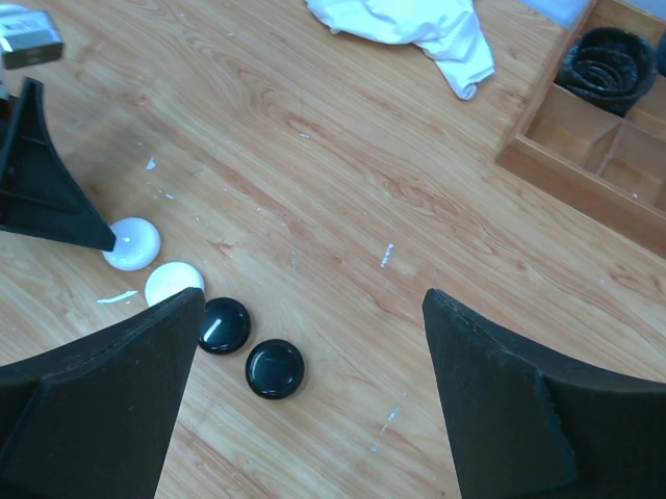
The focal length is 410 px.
Q1. Relative to the camera, is pixel (230, 151) farther off than pixel (35, 363)?
A1. Yes.

Q2. From where this photo was taken, how far away is pixel (206, 181) in mm? No need to be exact. Leave out the unit.
A2. 406

Q3. Going by depth from the camera, is pixel (452, 269) the nearer one relative to pixel (257, 81)?
A3. Yes.

